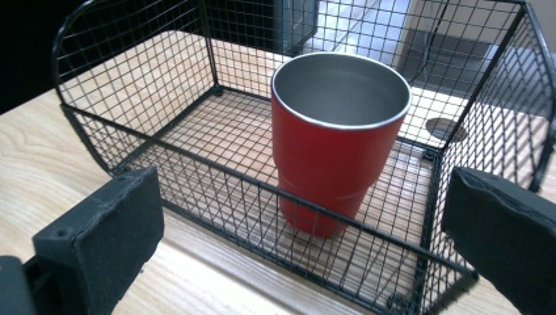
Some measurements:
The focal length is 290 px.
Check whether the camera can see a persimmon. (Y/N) N
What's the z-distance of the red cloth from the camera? not in this picture
So how far away from us is the red metal cup in this picture? 0.151 m
